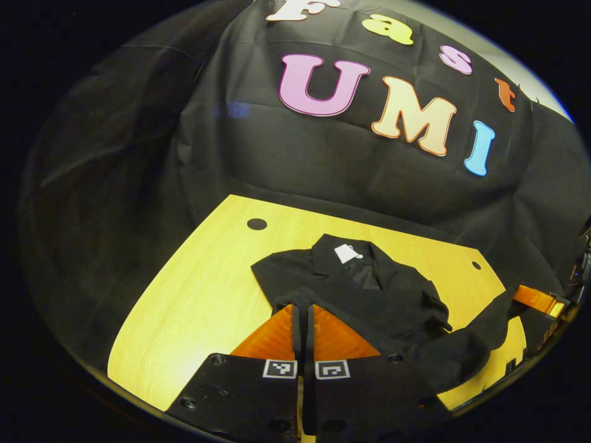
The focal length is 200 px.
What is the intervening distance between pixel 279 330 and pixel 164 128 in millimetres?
740

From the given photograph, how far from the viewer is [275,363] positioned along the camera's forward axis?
0.060m

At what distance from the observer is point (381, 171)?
0.661 meters

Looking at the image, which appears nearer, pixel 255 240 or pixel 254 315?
pixel 254 315

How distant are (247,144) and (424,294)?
766 mm

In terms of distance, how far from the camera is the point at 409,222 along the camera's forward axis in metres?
0.773

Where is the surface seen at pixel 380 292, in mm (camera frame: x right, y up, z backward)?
(161, -155, -324)

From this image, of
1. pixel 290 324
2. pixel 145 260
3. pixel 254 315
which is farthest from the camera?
pixel 145 260

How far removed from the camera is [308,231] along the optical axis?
1.720 feet

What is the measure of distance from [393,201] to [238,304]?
709 mm

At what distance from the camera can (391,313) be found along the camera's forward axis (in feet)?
0.901

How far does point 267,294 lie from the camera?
0.312 metres

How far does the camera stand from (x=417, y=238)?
581 millimetres

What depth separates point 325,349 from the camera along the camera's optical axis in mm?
79

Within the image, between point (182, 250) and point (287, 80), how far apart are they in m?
0.673

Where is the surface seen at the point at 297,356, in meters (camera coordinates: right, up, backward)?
(0.000, -0.074, -0.073)

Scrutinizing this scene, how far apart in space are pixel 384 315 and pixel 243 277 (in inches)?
10.54

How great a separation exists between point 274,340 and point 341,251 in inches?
14.81

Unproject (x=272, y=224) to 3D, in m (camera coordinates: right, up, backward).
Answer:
(-0.062, -0.010, -0.523)

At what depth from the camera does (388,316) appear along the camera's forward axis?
26.9 centimetres

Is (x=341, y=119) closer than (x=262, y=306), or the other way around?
(x=262, y=306)

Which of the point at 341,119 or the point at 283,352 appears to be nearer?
the point at 283,352

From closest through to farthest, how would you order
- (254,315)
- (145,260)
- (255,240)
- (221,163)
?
(254,315)
(255,240)
(145,260)
(221,163)
